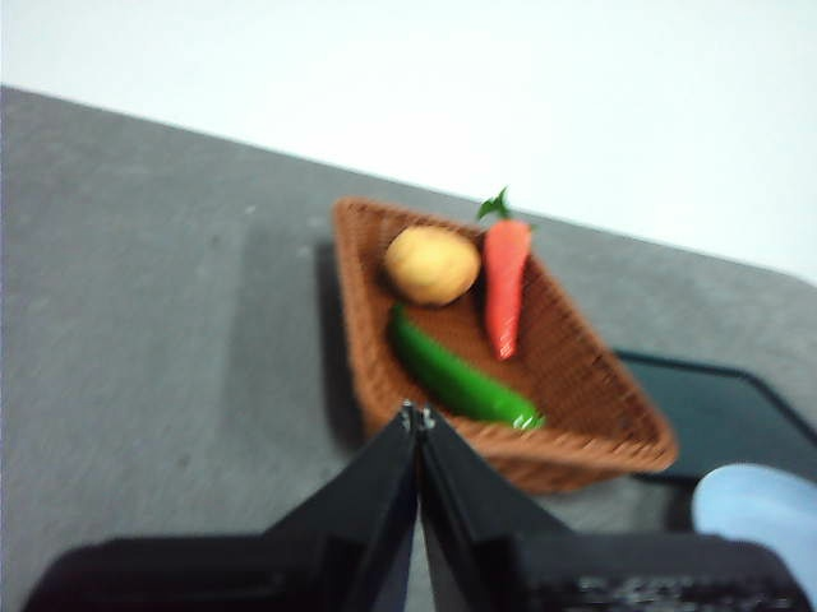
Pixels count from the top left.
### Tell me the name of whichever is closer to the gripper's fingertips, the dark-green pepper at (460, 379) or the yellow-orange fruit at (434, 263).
dark-green pepper

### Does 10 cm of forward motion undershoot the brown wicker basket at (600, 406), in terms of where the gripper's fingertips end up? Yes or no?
yes

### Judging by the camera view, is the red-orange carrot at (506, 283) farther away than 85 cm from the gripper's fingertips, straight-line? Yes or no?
no

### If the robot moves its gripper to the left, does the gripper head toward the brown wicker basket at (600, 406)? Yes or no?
no

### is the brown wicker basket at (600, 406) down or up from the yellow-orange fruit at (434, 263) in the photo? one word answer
down

